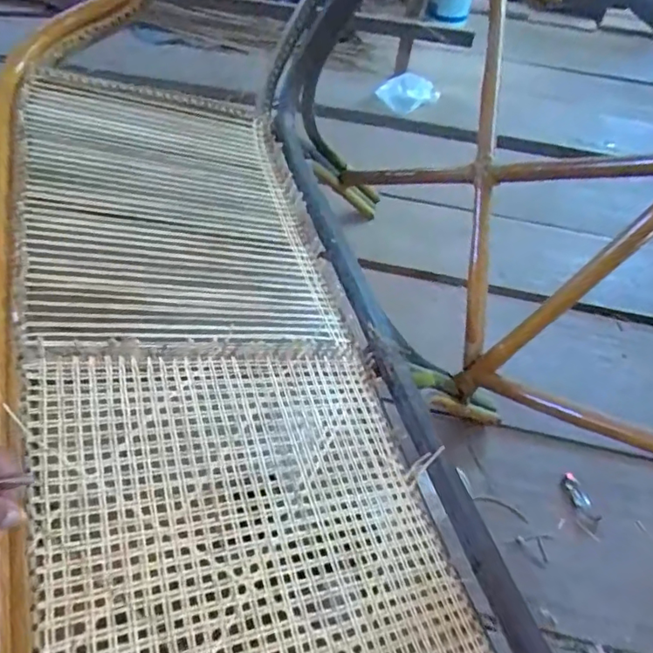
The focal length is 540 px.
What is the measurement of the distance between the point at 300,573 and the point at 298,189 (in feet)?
1.84

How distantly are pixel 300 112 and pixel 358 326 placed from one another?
52.4 centimetres

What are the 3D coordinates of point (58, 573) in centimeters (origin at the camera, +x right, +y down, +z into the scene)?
(-19.1, 17.6, 38.5)

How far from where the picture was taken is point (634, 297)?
3.730 ft

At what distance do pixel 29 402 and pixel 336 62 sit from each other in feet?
5.19

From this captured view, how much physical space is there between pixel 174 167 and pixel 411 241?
0.62 metres

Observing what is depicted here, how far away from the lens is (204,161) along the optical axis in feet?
2.60

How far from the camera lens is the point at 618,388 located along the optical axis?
3.446ft

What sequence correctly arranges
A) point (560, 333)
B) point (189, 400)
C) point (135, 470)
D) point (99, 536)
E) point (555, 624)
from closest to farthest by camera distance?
point (99, 536) → point (135, 470) → point (189, 400) → point (555, 624) → point (560, 333)

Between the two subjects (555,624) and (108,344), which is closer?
(108,344)

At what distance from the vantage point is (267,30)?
1.72 metres

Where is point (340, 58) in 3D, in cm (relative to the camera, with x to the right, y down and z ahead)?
(4.3, -84.7, 170.3)

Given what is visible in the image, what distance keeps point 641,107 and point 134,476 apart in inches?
88.95

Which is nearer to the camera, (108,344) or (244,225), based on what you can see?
(108,344)

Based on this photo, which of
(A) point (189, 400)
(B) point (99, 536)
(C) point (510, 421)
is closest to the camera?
(B) point (99, 536)

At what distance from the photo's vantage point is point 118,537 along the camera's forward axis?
416mm

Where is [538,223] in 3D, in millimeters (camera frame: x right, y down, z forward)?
(474, -230, 1209)

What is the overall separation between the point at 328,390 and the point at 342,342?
3.31 inches

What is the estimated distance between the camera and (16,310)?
507 millimetres

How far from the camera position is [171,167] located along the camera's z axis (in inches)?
30.18

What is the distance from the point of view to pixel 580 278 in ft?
2.32

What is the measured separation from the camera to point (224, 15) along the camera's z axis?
5.605 feet
